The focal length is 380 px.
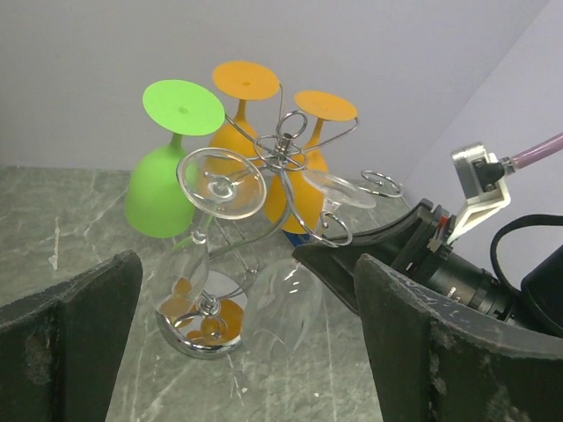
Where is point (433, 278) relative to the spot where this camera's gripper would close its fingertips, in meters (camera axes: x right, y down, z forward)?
(0.123, 0.030, 0.130)

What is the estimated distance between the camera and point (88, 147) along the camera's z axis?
0.67 metres

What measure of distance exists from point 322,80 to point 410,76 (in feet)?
0.68

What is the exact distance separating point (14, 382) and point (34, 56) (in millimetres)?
609

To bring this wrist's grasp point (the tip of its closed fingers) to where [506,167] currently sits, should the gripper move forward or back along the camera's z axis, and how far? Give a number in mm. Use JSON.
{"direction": "forward", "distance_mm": 106}

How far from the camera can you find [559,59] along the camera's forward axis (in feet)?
2.52

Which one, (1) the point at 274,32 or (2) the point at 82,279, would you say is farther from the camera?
(1) the point at 274,32

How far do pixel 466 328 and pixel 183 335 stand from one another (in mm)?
505

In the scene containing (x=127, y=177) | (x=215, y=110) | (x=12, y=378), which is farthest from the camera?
(x=127, y=177)

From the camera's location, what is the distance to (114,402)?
17.82 inches

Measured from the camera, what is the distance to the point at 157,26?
0.56 m

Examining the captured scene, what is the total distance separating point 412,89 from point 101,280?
2.813 ft

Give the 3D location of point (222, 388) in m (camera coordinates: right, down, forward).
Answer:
(-0.082, 0.244, 0.515)

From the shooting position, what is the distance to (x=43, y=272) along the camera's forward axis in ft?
1.73

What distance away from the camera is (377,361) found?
0.12 meters

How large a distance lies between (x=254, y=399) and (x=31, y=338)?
50.5 centimetres

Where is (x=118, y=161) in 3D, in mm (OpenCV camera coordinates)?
(-313, -95, 711)

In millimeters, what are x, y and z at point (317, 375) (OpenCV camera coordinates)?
(54, 254, 584)

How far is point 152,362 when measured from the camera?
1.646 ft

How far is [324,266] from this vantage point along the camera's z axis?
332mm

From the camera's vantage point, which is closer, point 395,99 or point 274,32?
point 274,32

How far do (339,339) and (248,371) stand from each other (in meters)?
0.18

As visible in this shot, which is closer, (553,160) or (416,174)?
(553,160)

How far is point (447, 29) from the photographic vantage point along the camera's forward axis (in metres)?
0.76

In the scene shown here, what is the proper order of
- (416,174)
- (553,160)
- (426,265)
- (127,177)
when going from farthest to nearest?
(416,174)
(553,160)
(127,177)
(426,265)

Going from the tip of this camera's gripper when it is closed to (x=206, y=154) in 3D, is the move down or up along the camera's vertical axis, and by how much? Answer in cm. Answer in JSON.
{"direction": "up", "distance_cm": 6.4}

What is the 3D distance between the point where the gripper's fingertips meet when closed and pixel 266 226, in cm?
61.7
